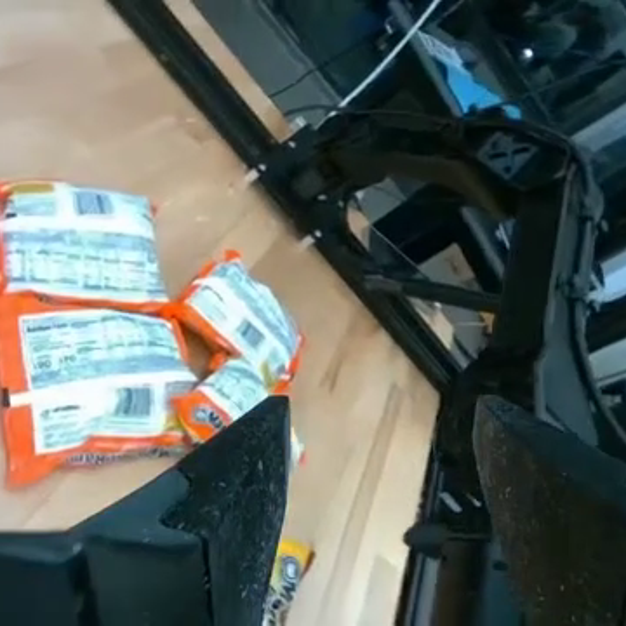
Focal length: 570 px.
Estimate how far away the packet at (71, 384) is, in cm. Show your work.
Real size ~ 13.1 cm
Edge pixels: (5, 391), (193, 374)
Size in pixels = sqrt((193 - 5)**2 + (391 - 374)**2) = 189 px
Distance = focal length * real size / size in pixels = 570 * 13.1 / 189 = 39.5 cm
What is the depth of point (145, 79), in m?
0.638
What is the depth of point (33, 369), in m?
0.372
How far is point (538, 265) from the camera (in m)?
0.319
